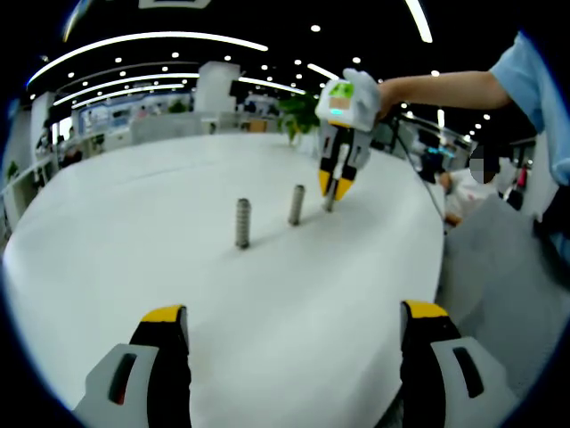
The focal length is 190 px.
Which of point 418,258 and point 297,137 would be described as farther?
point 297,137

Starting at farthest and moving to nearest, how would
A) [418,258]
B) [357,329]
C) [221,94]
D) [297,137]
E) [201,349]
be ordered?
[221,94] → [297,137] → [418,258] → [357,329] → [201,349]

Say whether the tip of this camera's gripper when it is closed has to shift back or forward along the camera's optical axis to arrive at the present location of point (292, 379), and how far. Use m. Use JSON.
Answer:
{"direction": "back", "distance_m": 0.020}

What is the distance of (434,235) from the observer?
1.011 feet

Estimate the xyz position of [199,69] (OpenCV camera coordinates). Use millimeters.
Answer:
(-2273, -3718, 3245)

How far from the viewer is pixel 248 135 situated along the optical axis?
1093 millimetres

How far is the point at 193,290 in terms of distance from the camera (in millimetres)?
148

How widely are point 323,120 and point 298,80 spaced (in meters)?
6.072

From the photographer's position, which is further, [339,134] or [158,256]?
[339,134]

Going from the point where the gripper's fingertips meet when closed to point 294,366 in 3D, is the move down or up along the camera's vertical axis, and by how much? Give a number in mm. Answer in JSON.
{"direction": "down", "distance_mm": 48}

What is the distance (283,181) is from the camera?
420mm

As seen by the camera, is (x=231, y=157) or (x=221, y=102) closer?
(x=231, y=157)

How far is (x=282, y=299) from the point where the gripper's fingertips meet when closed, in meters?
0.047

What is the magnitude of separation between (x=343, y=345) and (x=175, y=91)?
5.859 meters

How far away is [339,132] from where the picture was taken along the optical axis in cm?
25.2

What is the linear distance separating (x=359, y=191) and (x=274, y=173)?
0.709ft

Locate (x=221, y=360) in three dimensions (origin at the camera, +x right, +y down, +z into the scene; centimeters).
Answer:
(-4.9, 10.1, 9.9)

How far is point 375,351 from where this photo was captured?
11.6 centimetres

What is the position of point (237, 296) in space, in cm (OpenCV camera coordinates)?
(-4.7, 6.9, 15.3)

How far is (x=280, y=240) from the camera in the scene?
234 mm

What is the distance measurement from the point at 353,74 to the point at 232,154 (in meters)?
0.504

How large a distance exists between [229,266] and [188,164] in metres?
0.394

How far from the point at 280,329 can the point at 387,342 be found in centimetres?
9.6

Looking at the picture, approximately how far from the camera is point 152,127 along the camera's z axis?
728 millimetres

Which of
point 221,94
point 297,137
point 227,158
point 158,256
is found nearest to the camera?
point 158,256

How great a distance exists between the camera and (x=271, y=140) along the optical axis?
961 mm

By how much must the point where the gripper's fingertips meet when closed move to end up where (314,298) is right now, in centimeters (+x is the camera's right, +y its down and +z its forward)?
(1.9, 1.6, 4.9)
